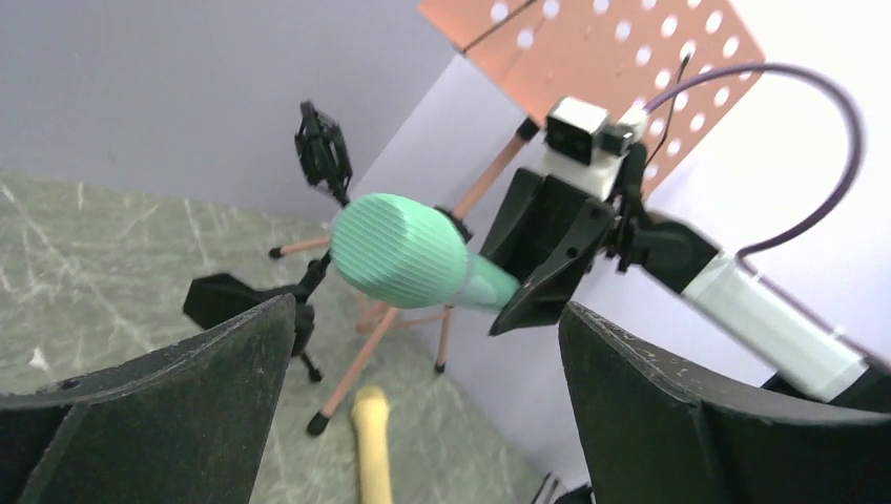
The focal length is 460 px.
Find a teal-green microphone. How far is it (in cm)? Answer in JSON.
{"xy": [403, 257], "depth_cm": 16.3}
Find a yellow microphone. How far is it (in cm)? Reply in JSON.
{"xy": [369, 408], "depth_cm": 57.5}
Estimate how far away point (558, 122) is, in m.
0.339
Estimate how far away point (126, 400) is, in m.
0.071
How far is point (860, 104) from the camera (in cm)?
67.0
